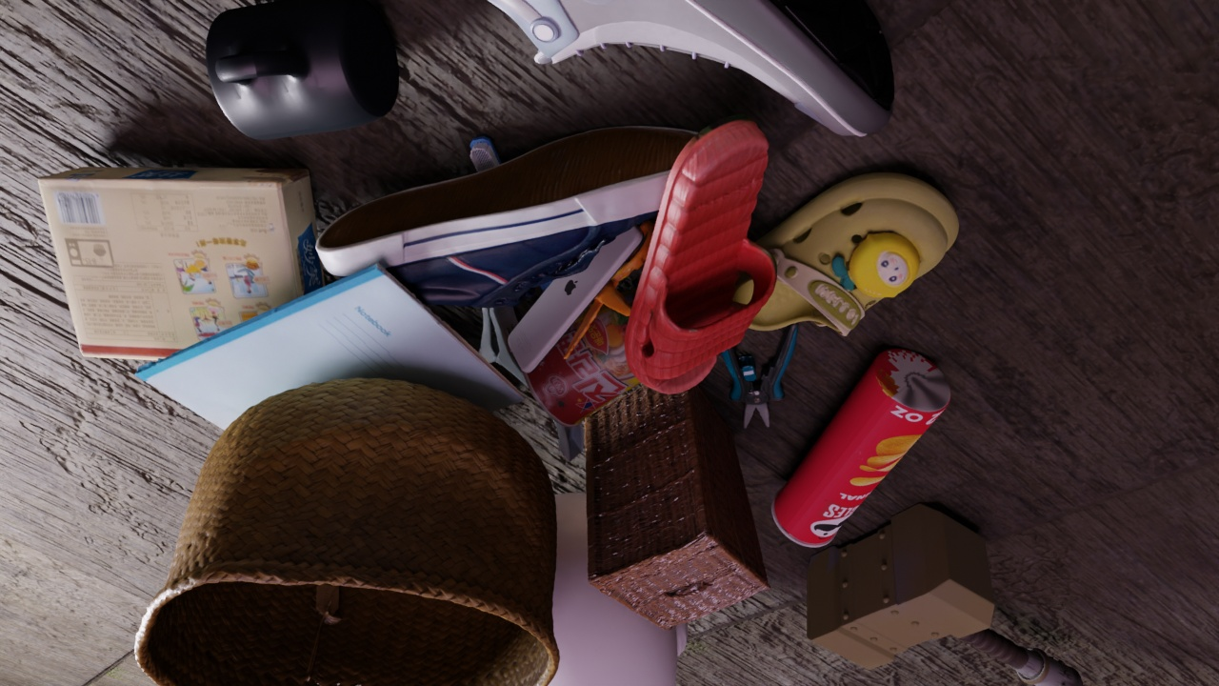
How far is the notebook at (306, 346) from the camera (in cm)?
69.8
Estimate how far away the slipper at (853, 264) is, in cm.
63.8
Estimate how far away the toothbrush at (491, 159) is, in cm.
69.5
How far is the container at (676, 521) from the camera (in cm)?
77.3
